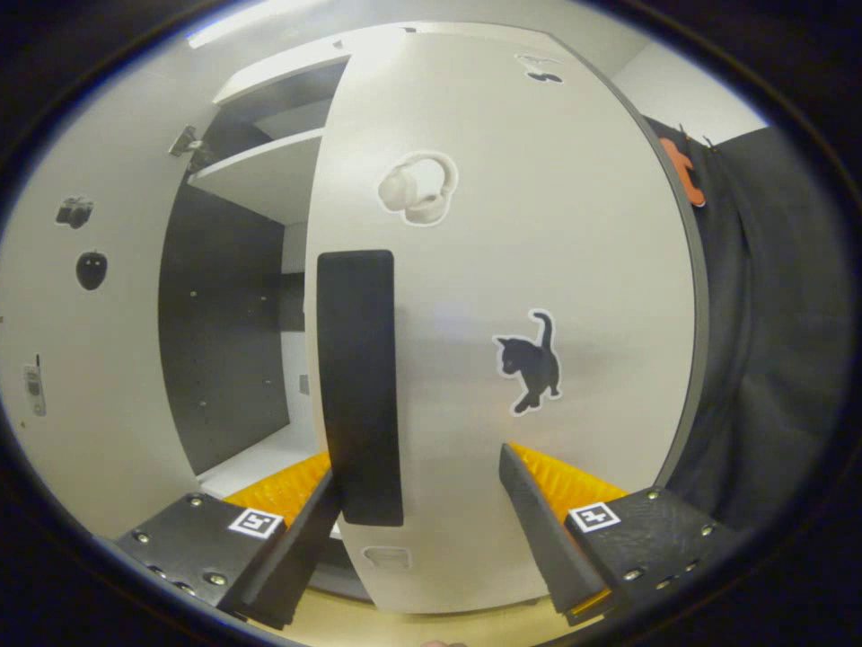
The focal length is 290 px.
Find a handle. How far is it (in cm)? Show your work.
Location: (357, 386)
Opposite edges: (319, 390), (396, 387)
Size in pixels = sqrt((396 - 319)^2 + (390 - 387)^2) = 77 px
Actual size ≈ 3.2 cm
Depth = focal length * actual size / size in pixels = 290 * 3.2 / 77 = 12.1 cm
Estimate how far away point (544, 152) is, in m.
0.131
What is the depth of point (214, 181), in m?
0.241
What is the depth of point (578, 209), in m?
0.132
